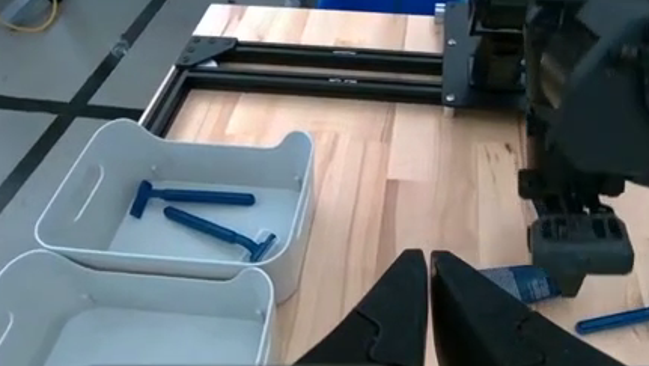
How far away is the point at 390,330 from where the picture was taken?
0.068 m

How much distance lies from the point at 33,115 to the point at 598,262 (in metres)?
2.050

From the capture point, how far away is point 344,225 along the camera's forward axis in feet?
1.512

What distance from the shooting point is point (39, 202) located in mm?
1621

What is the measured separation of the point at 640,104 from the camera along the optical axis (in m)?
0.204

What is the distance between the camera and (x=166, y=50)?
2.110m

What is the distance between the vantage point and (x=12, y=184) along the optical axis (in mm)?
1680

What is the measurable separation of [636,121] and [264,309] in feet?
0.934

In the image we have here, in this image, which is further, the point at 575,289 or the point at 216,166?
the point at 216,166

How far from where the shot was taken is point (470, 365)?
7.2cm

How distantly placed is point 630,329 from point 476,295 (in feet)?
1.242

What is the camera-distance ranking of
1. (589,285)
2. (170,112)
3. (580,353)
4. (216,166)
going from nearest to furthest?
1. (580,353)
2. (589,285)
3. (216,166)
4. (170,112)

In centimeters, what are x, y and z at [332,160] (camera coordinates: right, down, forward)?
(0.9, -2.4, 51.6)

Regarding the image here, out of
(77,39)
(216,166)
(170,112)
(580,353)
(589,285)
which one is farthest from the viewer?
(77,39)

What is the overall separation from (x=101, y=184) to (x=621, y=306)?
462 millimetres

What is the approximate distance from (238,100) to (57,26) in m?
2.081

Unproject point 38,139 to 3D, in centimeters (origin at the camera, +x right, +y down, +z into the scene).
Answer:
(-98.3, -15.1, 181.7)

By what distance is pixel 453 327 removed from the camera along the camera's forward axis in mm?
80

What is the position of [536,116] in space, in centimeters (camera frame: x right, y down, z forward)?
(13.9, -4.4, 30.5)

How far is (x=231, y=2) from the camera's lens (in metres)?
2.323

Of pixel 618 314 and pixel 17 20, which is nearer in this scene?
pixel 618 314

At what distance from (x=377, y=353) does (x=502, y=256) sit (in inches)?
15.47
